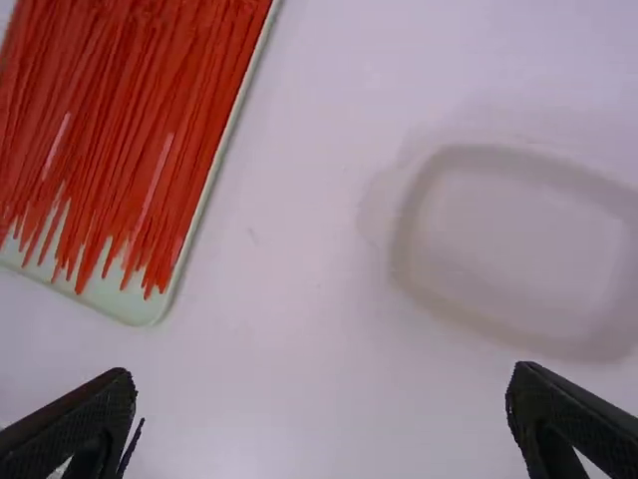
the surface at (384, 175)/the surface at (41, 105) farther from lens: The surface at (41, 105)
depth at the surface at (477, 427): 30.7cm
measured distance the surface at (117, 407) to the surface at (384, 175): 23.6cm
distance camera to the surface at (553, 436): 8.1cm
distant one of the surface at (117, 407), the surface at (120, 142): The surface at (120, 142)
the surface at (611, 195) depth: 28.1cm
